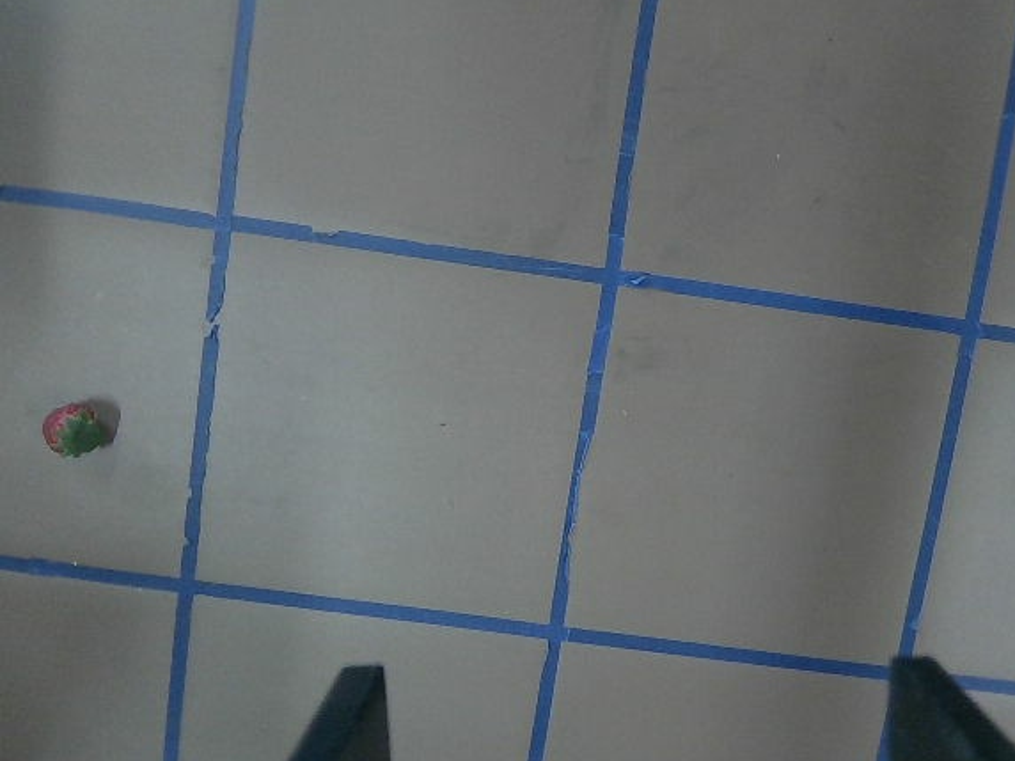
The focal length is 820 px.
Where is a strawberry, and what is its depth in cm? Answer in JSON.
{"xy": [73, 433], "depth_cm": 50.8}
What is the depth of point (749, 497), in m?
0.546
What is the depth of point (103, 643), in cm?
54.5
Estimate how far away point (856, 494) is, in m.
0.548
